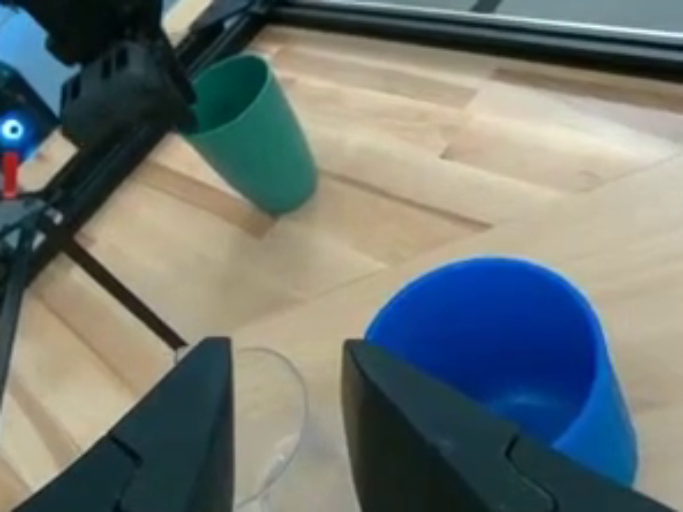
(1) depth check: the spot at (434, 508) beyond the spot at (8, 492)?
Solution: no
(2) How far is the spot at (296, 381) from me, looking through this camera? No need to be exact.
Solution: 40 cm
(3) How far from the spot at (250, 374) is the spot at (294, 464)? No need to be exact.
Solution: 7 cm
